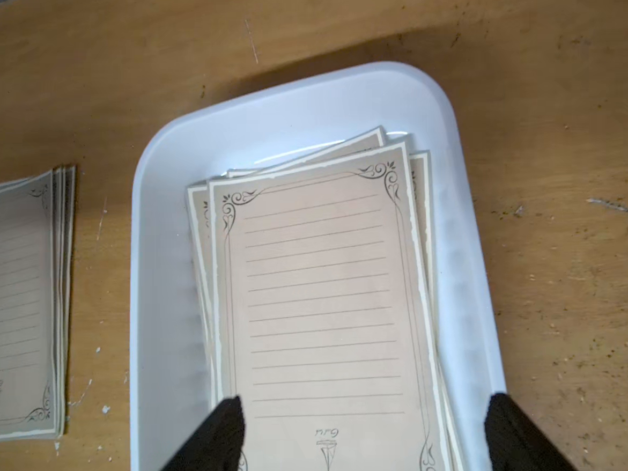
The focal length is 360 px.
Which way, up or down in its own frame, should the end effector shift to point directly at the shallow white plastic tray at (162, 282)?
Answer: Down.
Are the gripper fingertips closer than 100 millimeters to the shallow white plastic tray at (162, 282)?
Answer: Nope.
